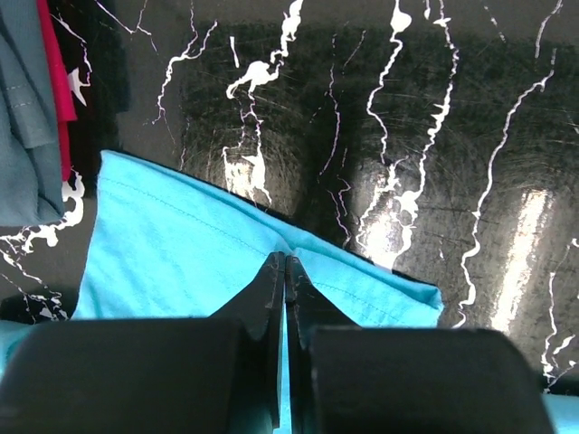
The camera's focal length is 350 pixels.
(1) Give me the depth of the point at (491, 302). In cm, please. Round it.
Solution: About 16 cm.
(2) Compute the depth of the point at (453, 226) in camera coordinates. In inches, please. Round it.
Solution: Estimated at 6 in.
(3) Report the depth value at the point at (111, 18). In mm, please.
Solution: Its depth is about 138 mm.
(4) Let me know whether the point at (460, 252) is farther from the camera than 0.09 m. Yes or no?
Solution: Yes.
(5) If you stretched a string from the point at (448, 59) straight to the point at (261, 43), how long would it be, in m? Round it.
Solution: I'd say 0.07 m.
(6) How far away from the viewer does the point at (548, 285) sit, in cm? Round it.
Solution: 15 cm or so.
